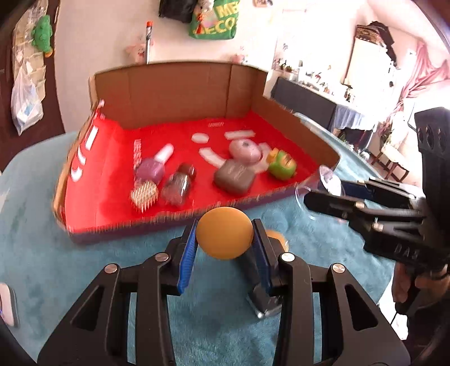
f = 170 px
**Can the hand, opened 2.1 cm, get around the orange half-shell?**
nope

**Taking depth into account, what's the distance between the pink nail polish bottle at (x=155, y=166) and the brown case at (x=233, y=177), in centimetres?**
roughly 10.2 cm

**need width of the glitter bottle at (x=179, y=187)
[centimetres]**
I'd put it at 2.6 cm.

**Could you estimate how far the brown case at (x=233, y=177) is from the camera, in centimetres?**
Depth: 21.7 cm.

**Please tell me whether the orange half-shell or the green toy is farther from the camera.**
The green toy is farther.

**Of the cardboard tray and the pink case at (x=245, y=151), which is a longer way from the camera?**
the cardboard tray

